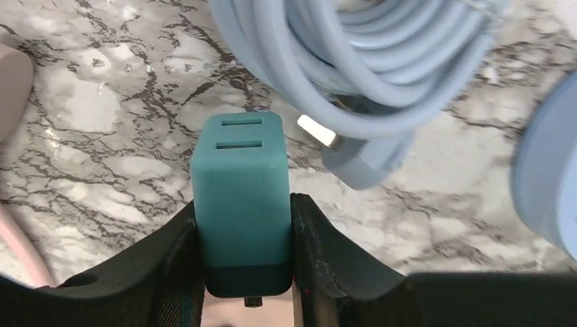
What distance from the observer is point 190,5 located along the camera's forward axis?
15.0cm

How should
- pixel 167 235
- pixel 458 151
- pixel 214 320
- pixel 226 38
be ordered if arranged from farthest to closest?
pixel 458 151
pixel 214 320
pixel 226 38
pixel 167 235

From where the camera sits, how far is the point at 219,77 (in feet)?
0.533

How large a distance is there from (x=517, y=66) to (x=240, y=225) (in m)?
0.151

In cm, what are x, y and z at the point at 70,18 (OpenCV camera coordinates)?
(-8.0, -5.3, 14.4)

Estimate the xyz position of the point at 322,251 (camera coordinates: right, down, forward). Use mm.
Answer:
(7, 19, 92)

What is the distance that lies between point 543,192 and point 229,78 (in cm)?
15.1

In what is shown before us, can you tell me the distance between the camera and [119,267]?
8.1 cm

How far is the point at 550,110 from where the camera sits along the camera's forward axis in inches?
7.47

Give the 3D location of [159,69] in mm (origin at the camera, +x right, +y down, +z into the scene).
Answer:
(-51, -37, 157)

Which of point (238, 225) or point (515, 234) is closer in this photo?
point (238, 225)

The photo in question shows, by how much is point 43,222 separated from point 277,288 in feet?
0.376

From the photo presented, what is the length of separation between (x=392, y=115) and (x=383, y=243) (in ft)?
0.306

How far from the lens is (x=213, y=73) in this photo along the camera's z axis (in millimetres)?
162

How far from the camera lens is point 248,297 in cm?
12.1

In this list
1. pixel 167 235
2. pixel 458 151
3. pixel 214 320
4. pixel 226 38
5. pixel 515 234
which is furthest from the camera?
pixel 515 234

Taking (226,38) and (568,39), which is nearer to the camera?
(226,38)

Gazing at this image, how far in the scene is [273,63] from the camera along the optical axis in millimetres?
105

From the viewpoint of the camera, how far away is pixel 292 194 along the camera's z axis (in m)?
0.140

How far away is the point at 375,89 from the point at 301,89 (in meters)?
0.028

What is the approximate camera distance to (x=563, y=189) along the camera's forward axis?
0.598 feet

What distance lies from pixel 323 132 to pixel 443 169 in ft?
0.228

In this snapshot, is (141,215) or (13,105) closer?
(13,105)
